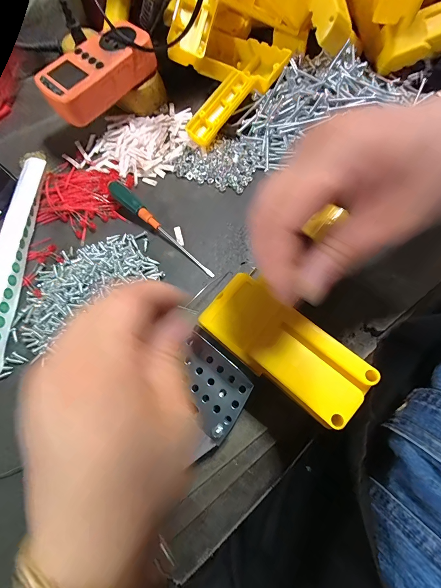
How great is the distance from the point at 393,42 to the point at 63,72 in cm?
38.4

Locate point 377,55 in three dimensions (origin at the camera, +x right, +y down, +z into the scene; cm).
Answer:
(20.3, -30.8, 37.0)

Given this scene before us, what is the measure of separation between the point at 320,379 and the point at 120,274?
7.46 inches

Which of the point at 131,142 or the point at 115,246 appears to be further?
the point at 131,142

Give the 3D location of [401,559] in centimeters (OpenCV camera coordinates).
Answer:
(8.3, 12.2, 13.2)

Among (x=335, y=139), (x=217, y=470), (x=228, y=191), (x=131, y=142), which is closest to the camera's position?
(x=335, y=139)

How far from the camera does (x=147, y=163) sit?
1.071ft

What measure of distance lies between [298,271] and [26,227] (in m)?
0.274

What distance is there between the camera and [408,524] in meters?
0.140

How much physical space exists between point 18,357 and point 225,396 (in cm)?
18.0

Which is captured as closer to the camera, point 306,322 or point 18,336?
point 306,322

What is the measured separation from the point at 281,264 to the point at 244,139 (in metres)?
0.244

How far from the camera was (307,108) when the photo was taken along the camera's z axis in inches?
12.41

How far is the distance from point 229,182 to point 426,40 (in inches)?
11.26

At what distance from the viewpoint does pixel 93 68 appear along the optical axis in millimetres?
304

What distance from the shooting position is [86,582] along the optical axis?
94 mm

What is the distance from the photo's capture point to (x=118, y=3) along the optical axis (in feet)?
1.337

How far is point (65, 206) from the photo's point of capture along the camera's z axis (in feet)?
0.990

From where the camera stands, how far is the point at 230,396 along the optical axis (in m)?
0.193

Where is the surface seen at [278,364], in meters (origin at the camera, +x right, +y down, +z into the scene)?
(0.035, 0.043, 0.176)

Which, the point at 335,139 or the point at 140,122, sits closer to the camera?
the point at 335,139

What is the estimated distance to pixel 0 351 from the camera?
0.779 feet

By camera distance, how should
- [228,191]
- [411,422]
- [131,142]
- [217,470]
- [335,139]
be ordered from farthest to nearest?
[131,142], [228,191], [217,470], [411,422], [335,139]
